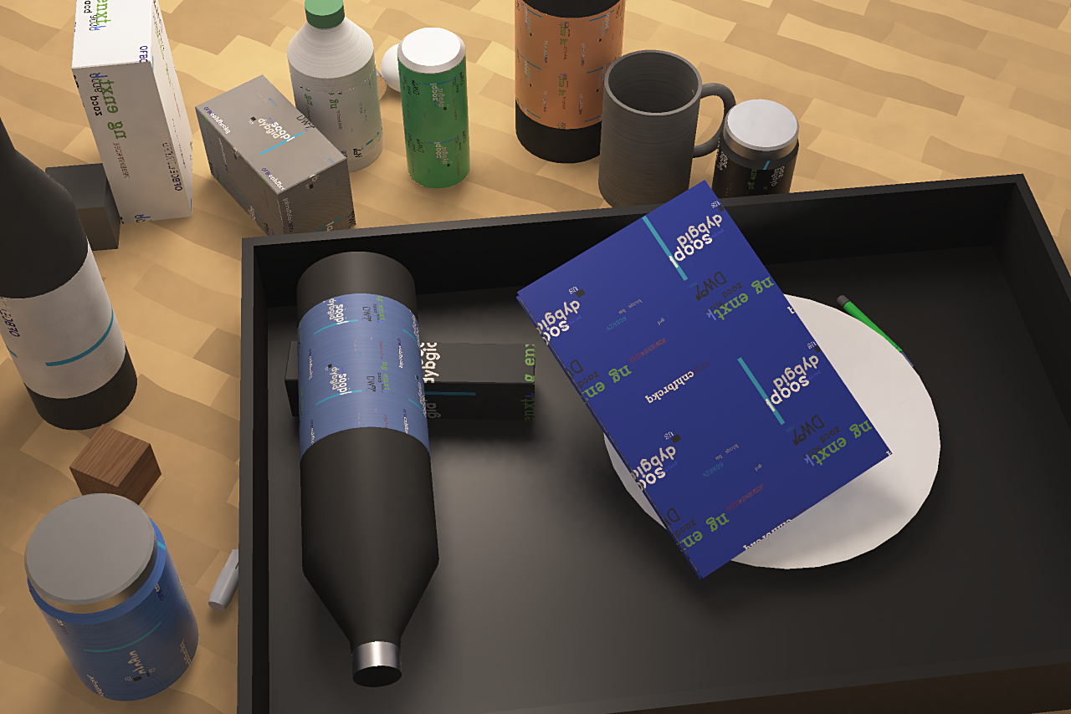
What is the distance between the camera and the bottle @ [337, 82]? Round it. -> about 111 centimeters
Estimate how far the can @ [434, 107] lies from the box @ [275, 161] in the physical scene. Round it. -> about 13 centimeters
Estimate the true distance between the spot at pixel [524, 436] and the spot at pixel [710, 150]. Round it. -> about 31 centimeters
